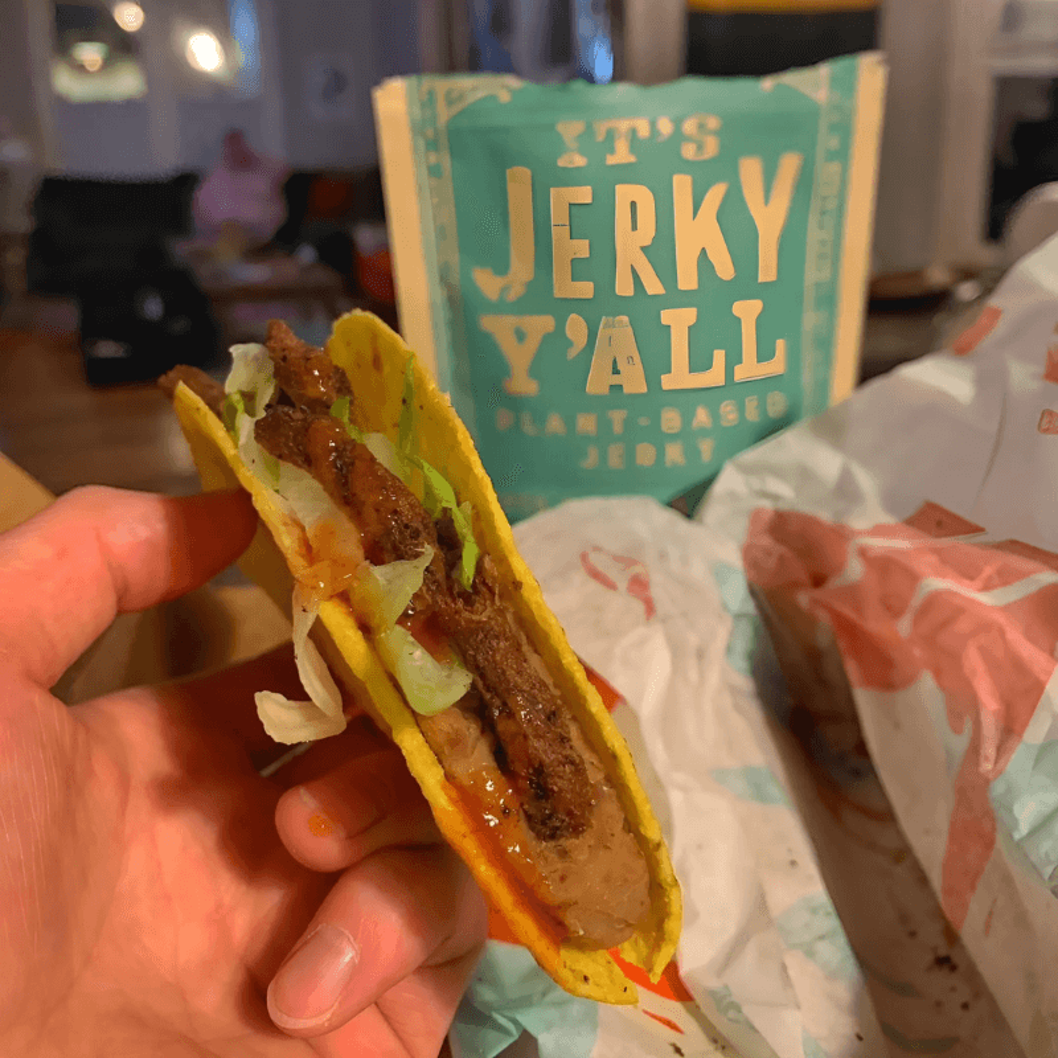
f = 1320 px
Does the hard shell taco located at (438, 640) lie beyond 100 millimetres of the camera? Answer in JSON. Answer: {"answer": true}
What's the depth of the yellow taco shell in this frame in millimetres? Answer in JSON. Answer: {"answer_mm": 223}
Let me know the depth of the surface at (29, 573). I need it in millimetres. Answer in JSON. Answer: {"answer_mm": 251}
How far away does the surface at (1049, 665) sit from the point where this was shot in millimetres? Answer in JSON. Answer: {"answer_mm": 271}
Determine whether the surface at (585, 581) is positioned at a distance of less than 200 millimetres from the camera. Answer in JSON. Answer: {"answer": false}
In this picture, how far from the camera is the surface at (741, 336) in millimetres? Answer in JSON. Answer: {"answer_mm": 332}
